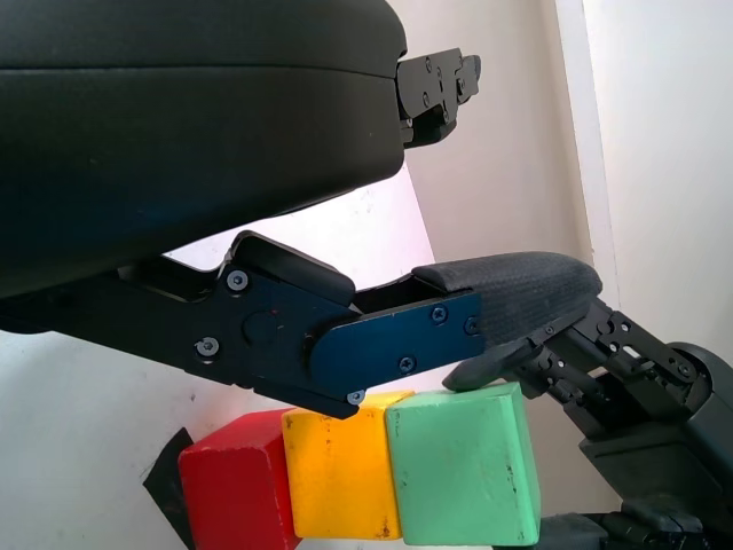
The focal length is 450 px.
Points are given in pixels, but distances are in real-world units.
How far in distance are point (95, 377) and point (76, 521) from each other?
0.036 m

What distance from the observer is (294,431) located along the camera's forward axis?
135mm

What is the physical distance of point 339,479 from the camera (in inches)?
5.17

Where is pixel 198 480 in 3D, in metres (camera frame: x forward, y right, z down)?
(0.140, -0.052, 0.065)

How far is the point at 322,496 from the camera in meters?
0.133

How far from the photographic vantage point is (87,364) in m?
0.125

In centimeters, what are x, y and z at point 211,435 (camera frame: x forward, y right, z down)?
(15.4, -5.3, 5.6)

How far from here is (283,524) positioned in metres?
0.134

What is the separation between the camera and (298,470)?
5.33 inches

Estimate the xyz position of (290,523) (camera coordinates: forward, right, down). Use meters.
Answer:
(0.137, -0.023, 0.077)

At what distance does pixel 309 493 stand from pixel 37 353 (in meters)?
0.084

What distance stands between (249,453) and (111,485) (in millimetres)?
38

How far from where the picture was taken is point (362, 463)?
129 millimetres

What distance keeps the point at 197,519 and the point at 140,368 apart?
2.01 inches

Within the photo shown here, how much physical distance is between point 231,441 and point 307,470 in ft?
0.088

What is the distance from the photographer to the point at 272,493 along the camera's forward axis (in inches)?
5.23

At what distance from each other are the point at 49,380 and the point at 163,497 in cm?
5.0

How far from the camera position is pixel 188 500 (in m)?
0.141
